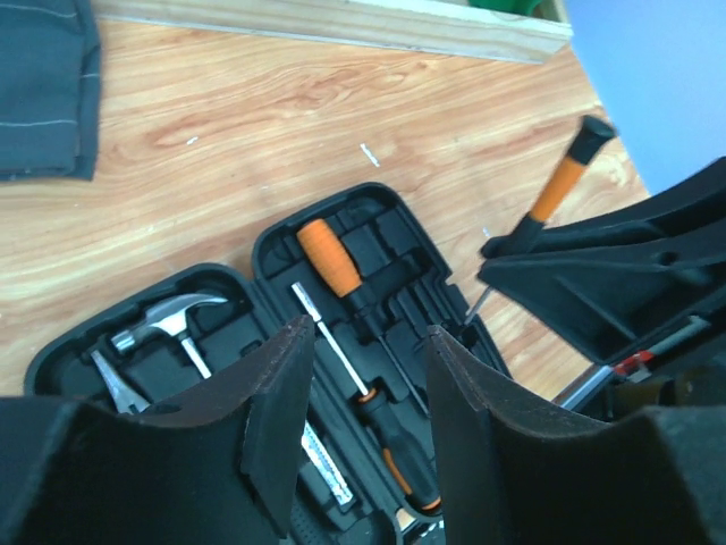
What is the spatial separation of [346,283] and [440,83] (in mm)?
269

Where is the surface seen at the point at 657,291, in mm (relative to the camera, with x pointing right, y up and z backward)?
(133, -7, -204)

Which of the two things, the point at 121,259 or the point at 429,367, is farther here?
the point at 121,259

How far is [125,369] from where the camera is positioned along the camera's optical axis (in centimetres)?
27.3

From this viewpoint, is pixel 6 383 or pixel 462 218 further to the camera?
pixel 462 218

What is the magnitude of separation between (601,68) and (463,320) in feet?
1.559

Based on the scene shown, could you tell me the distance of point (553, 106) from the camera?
1.799ft

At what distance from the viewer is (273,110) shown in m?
0.385

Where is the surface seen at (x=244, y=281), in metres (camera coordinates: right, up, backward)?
(-0.087, -0.003, -0.306)

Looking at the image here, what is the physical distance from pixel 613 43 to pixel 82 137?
0.645 m

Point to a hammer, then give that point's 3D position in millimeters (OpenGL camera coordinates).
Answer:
(171,319), at (-130, -28, -290)

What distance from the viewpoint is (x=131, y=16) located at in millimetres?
345

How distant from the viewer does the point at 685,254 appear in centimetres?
18.1

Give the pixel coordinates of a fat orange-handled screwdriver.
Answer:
(330, 257)

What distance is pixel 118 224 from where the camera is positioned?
0.313 metres

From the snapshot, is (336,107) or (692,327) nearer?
(692,327)

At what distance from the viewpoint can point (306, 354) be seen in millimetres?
136

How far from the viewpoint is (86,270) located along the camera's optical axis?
29.8cm

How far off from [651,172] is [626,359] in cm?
52.4
